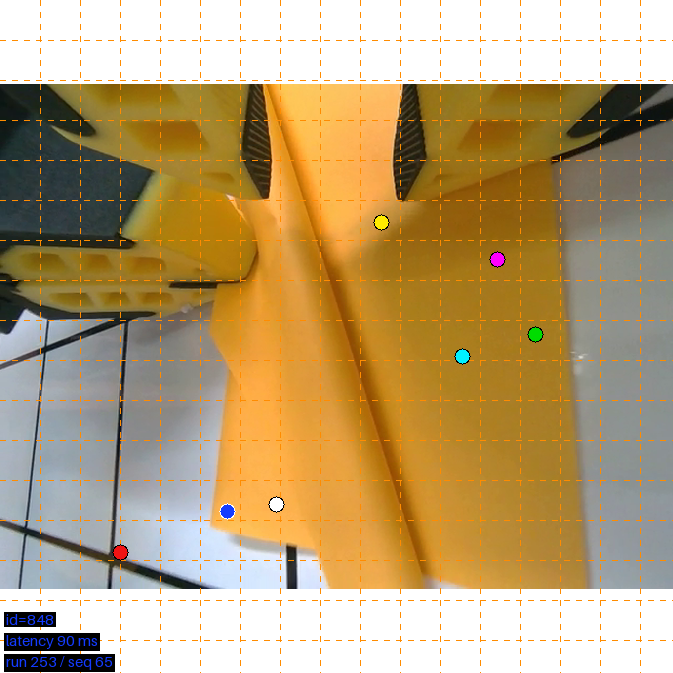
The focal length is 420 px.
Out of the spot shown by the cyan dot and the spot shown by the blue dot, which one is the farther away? Given the spot shown by the cyan dot and the spot shown by the blue dot, the farther one from the lens is the spot shown by the blue dot.
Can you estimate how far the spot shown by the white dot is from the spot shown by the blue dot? The 3D distance between the spot shown by the blue dot and the spot shown by the white dot comes to 2.1 centimeters.
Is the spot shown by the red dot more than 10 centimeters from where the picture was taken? Yep
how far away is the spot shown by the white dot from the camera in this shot The distance from the camera to the spot shown by the white dot is 11.4 centimeters.
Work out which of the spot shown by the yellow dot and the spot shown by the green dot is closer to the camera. Out of the spot shown by the yellow dot and the spot shown by the green dot, closest to the camera is the spot shown by the green dot.
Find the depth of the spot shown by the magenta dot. The spot shown by the magenta dot appears at a camera distance of 8.7 centimeters.
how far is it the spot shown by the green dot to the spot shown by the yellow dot The spot shown by the yellow dot lies at a distance from the spot shown by the green dot of about 4.7 centimeters.
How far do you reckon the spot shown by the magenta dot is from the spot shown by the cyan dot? The 3D distance between the spot shown by the magenta dot and the spot shown by the cyan dot comes to 2.2 centimeters.
